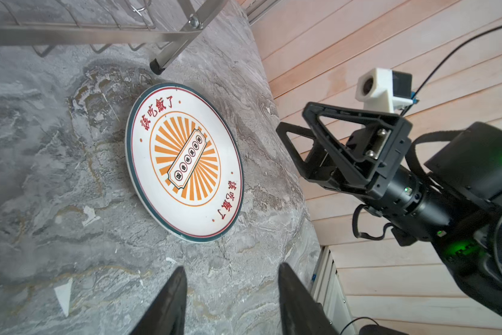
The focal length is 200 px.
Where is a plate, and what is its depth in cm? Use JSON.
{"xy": [184, 164], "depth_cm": 23.7}
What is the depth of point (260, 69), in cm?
56.0
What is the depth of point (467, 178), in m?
0.193
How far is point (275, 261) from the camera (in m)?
0.344
